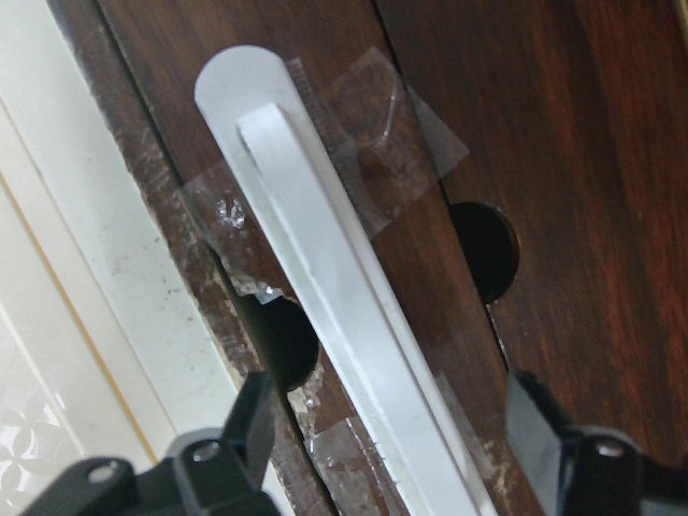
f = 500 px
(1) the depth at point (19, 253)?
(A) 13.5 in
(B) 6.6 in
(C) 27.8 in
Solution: (B) 6.6 in
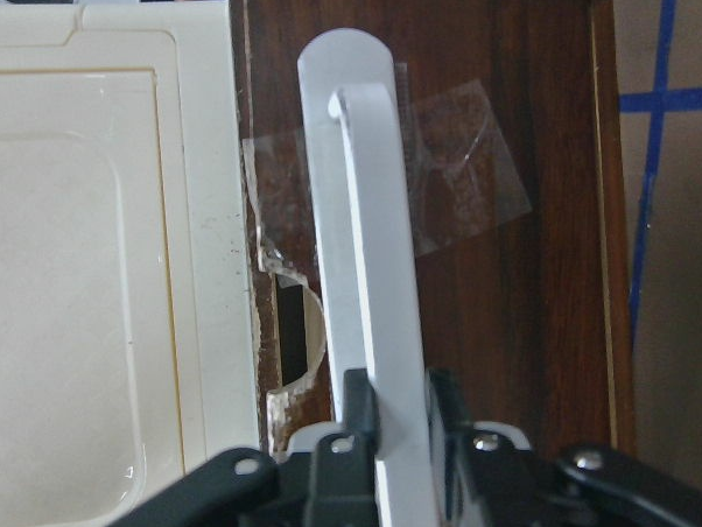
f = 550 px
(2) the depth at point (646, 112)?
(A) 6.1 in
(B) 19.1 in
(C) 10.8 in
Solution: (C) 10.8 in
